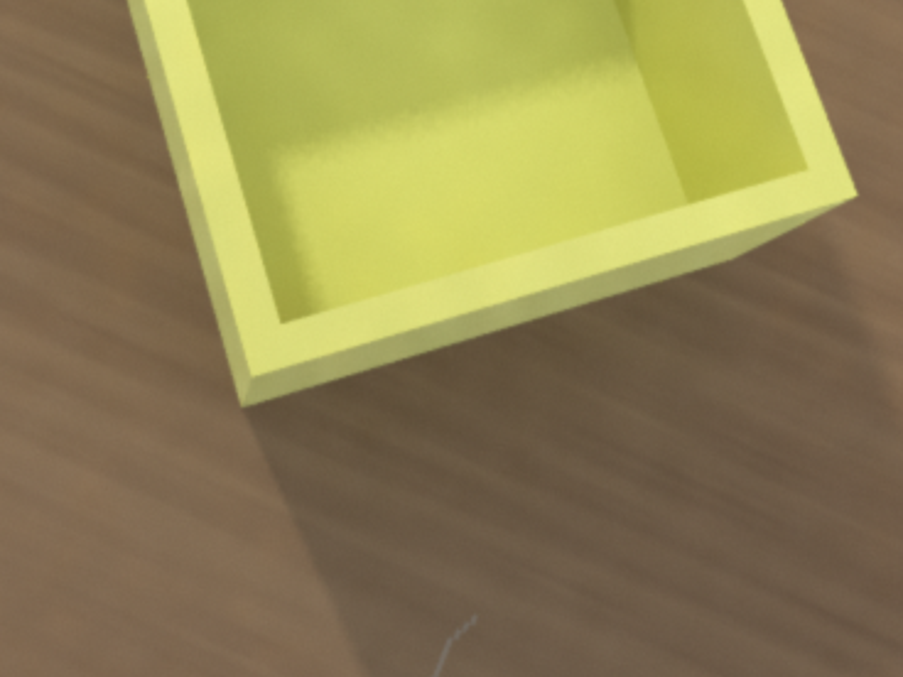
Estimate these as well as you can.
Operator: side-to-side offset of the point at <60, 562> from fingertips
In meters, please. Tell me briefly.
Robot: That's 0.048 m to the left.
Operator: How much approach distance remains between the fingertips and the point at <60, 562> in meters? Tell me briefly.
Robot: About 0.089 m, forward only.
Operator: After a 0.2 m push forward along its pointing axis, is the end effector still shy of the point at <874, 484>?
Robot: Nope.
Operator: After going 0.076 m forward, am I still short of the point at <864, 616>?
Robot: Yep.
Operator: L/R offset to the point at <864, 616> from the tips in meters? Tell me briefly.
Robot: 0.072 m to the right, roughly.
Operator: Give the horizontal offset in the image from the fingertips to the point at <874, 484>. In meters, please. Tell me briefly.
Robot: It's 0.075 m to the right.
